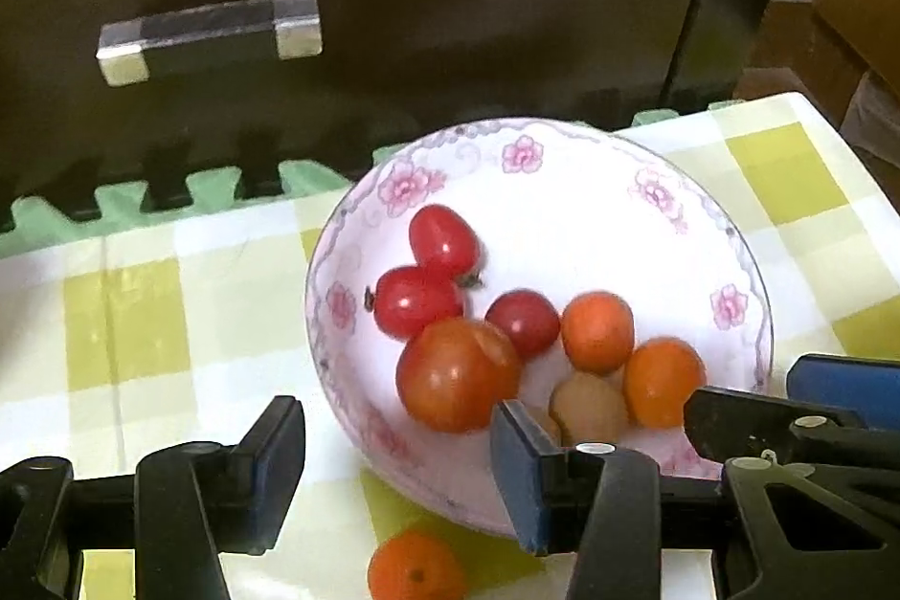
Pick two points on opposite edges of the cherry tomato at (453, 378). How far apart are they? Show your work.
True span ≈ 4.3 cm
Edges: (415, 418), (500, 330)
Span in the image = √((500 - 415)² + (418 - 330)²) = 122 px
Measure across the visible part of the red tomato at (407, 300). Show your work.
True span ≈ 3.2 cm
Edges: (374, 316), (451, 281)
Span in the image = √((451 - 374)² + (316 - 281)²) = 85 px
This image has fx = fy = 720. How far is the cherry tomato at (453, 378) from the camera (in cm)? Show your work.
Depth = focal length × true span / span in the image = 720 × 4.3 / 122 = 25.4 cm
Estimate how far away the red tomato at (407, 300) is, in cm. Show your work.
Depth = focal length × true span / span in the image = 720 × 3.2 / 85 = 27.1 cm
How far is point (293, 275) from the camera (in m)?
0.312
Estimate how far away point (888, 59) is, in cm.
70.3
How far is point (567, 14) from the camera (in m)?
0.315
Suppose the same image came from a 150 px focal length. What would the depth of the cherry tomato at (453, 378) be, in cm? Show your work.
Depth = focal length × true span / span in the image = 150 × 4.3 / 122 = 5.3 cm
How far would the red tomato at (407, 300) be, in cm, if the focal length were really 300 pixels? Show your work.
Depth = focal length × true span / span in the image = 300 × 3.2 / 85 = 11.3 cm
